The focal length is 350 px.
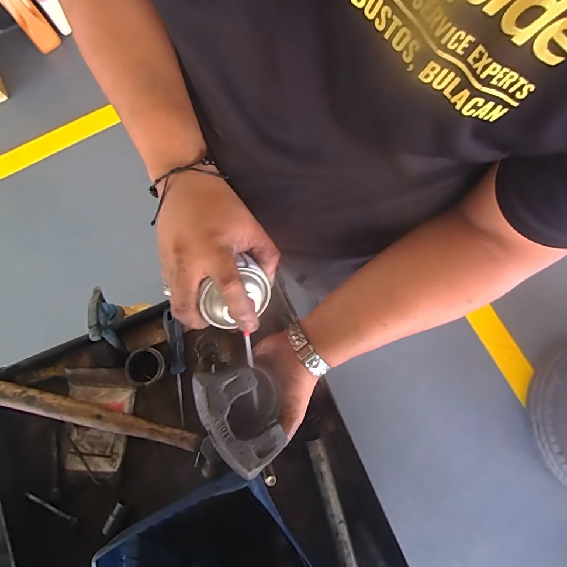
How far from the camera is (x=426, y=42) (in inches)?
5.77

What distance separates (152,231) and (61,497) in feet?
4.58

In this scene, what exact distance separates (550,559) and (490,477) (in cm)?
28.1

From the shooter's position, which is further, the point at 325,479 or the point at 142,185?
the point at 142,185

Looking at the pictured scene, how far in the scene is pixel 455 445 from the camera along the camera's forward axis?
4.164 feet

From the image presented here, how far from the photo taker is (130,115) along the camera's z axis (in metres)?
0.30

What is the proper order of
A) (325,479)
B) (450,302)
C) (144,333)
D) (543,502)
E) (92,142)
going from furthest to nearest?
(92,142)
(543,502)
(144,333)
(325,479)
(450,302)

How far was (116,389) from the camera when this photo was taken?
0.50m

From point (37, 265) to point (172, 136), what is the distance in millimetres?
1585

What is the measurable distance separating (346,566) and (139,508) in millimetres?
282

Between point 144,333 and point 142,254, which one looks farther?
point 142,254

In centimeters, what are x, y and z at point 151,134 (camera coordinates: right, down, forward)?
(-11.2, -12.7, 29.7)

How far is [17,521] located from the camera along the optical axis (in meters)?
0.45

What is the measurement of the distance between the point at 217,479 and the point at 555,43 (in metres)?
0.51

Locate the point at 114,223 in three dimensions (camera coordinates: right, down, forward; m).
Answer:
(-0.788, -0.280, 1.630)

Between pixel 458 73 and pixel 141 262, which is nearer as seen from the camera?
pixel 458 73

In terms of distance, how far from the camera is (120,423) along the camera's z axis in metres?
0.47

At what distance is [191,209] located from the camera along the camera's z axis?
0.29 meters

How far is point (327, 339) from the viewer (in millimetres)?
377

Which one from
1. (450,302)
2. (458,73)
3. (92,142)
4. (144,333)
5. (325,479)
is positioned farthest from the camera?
(92,142)

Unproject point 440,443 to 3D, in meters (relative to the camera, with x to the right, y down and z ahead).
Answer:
(0.578, 0.588, 1.283)

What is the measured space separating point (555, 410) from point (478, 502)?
1.396 ft

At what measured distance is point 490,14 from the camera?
0.13 metres
